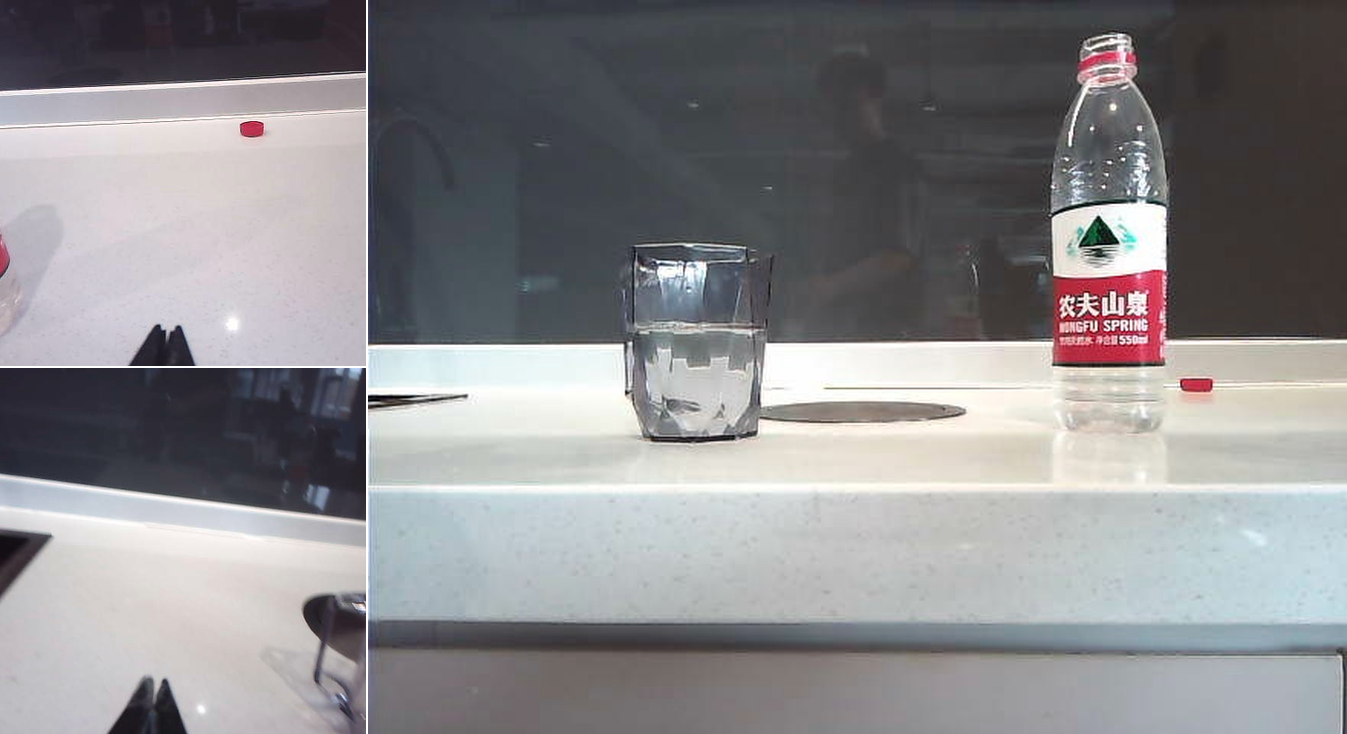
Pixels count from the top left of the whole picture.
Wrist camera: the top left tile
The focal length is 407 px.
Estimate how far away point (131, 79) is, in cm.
64.1
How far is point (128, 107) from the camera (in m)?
0.639
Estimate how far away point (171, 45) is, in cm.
61.6
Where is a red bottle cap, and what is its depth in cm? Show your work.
Location: (252, 129)
Edge pixels: (239, 129), (264, 129)
Size in the image = 264 - 239 = 25 px
Physical size ≈ 3.3 cm
Depth = focal length * physical size / size in the image = 407 * 3.3 / 25 = 53.7 cm
